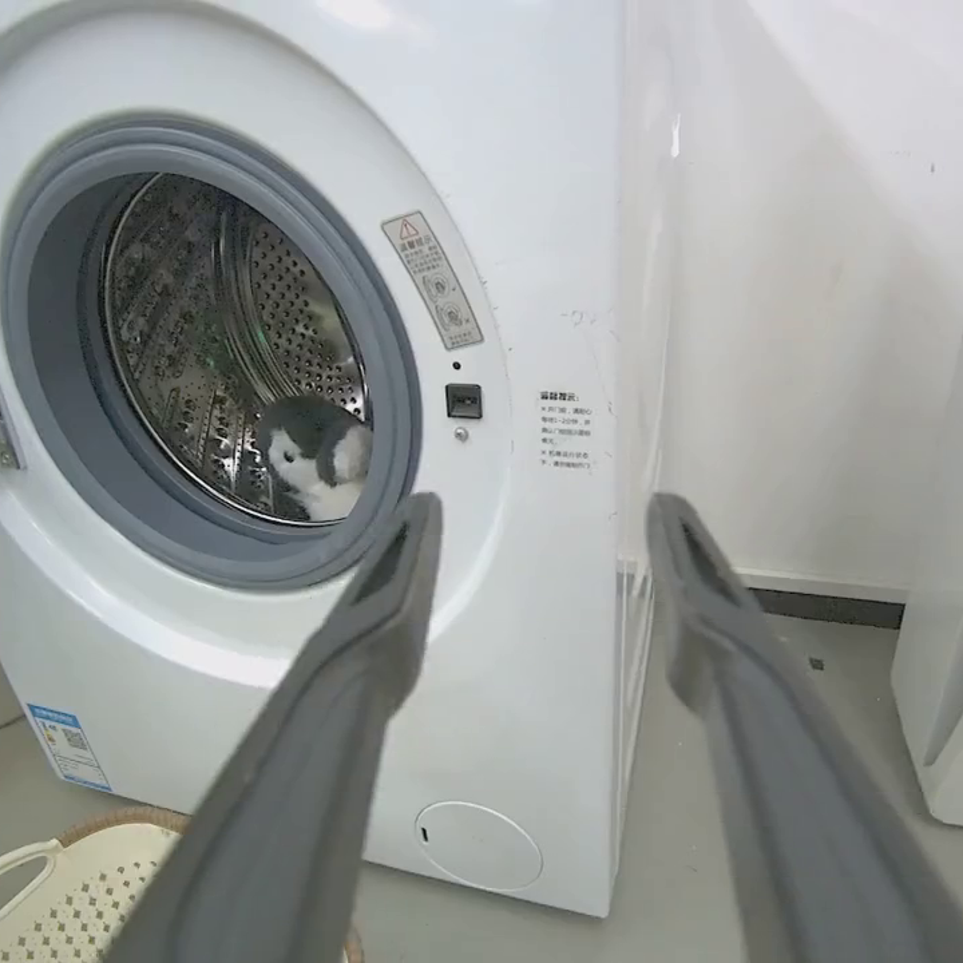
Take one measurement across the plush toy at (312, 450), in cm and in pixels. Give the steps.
Physical span ≈ 10.2 cm
Endpoints: (290, 499), (334, 404)
Apparent span = √((334 − 290)² + (499 − 404)²) = 105 px
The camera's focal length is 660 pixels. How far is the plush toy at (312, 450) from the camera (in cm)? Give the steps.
Distance = focal length × physical span ÷ apparent span = 660 × 10.2 ÷ 105 = 64.1 cm
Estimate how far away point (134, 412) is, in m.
0.595
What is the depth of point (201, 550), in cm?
53.8
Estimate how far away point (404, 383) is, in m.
0.416
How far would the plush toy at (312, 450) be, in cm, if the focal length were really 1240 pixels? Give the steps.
Distance = focal length × physical span ÷ apparent span = 1240 × 10.2 ÷ 105 = 120.5 cm
